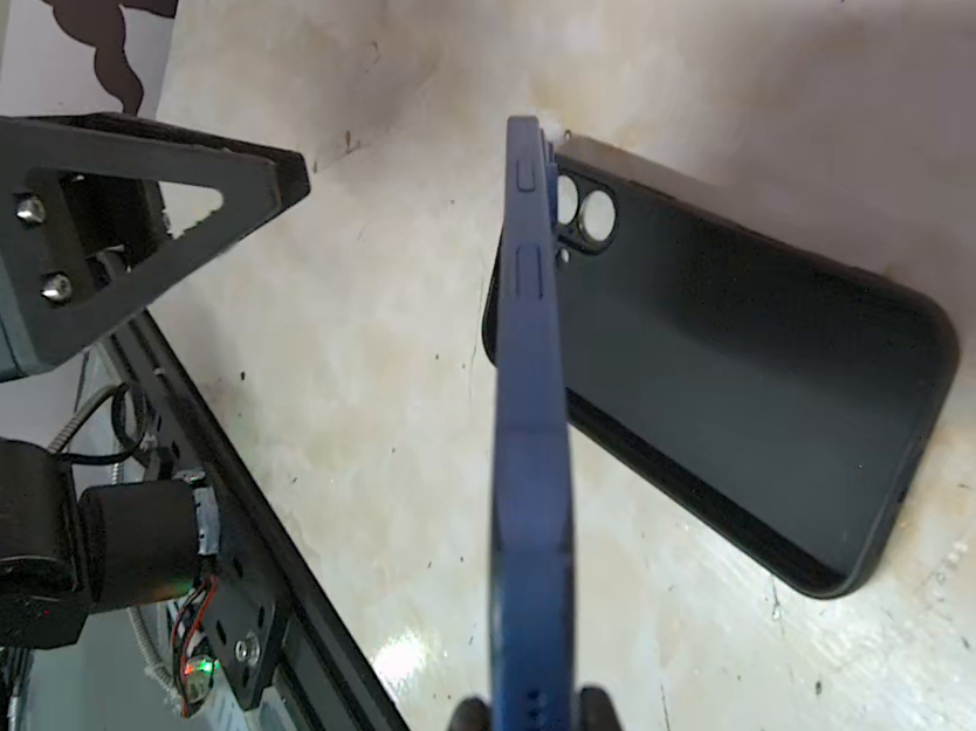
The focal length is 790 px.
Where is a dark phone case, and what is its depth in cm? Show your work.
Pixel: (755, 367)
Opposite edges: (664, 490), (768, 238)
Size in pixels = √((768 - 664)² + (490 - 238)²) = 273 px
Real size ≈ 7.4 cm
Distance = focal length × real size / size in pixels = 790 × 7.4 / 273 = 21.4 cm
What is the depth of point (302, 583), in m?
0.385
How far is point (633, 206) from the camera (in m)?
0.245
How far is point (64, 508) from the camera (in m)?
0.384
